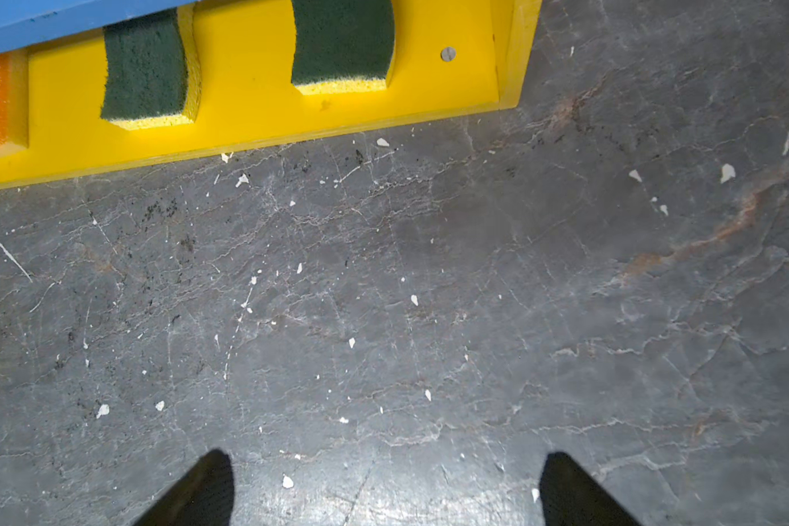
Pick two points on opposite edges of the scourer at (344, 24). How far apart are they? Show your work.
True span ≈ 6.6 cm
Edge pixels: (295, 27), (394, 22)
Span in the image = sqrt((394 - 295)^2 + (27 - 22)^2) = 99 px
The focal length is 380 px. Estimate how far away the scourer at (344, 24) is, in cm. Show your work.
Depth = focal length * true span / span in the image = 380 * 6.6 / 99 = 25.3 cm
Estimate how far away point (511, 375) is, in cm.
23.4
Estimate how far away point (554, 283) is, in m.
0.235
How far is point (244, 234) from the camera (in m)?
0.287
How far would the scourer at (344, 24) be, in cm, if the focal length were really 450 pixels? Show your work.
Depth = focal length * true span / span in the image = 450 * 6.6 / 99 = 30.0 cm
